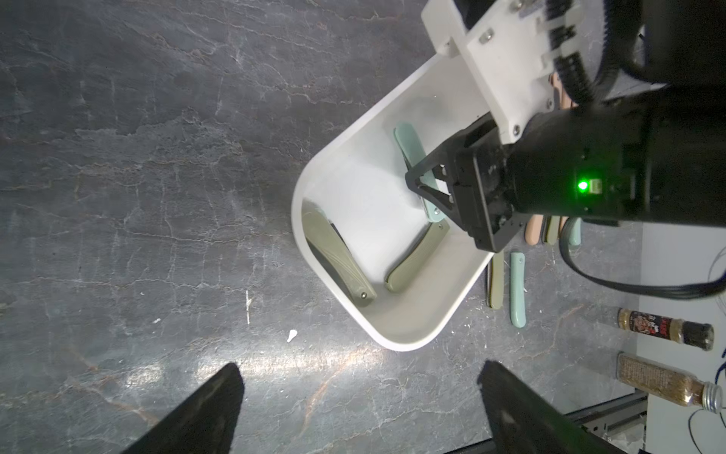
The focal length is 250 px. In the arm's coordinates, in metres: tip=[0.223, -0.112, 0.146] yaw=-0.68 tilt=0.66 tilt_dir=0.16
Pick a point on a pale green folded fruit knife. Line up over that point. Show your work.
Pale green folded fruit knife: at (409, 143)
Spot straight below the gripper: (285, 293)
Error right in the picture ≈ 0.110 m
Error up in the picture ≈ 0.126 m
Picture right, in the arm's axes = (cos(yaw), sin(yaw)) = (cos(-0.68), sin(-0.68)) = (0.778, -0.629)
Picture up, in the arm's axes = (-sin(yaw), cos(yaw)) = (0.629, 0.778)
Move = error right × picture right + error up × picture up = 0.110 × (0.778, -0.629) + 0.126 × (0.629, 0.778) = (0.165, 0.029) m
New position = tip + move = (0.223, -0.112) + (0.165, 0.029) = (0.388, -0.083) m
Length of the move = √(0.165² + 0.029²) = 0.168 m
Already lined up (within 0.02 m)? 0.168 ≥ 0.02, so no
